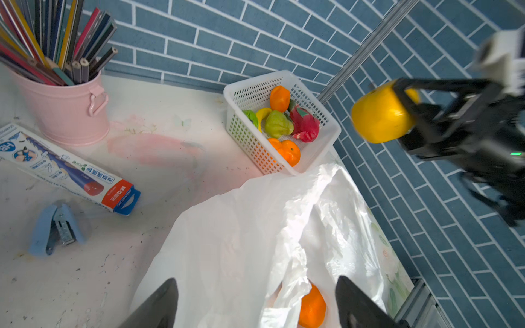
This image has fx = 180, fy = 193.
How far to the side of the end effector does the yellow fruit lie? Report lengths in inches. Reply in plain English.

6.2 inches to the right to line up with the yellow fruit.

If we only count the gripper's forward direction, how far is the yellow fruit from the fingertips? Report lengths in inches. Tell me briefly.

Something like 7.0 inches.

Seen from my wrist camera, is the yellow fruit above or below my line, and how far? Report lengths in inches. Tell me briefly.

I'd say 1.9 inches up.

